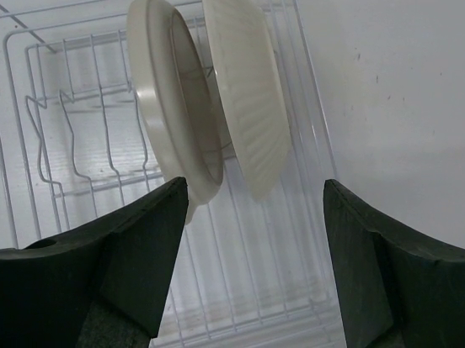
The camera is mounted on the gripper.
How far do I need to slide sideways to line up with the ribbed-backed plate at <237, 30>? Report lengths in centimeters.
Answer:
1.4 centimeters left
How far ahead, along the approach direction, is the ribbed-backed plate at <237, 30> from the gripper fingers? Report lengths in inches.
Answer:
4.4 inches
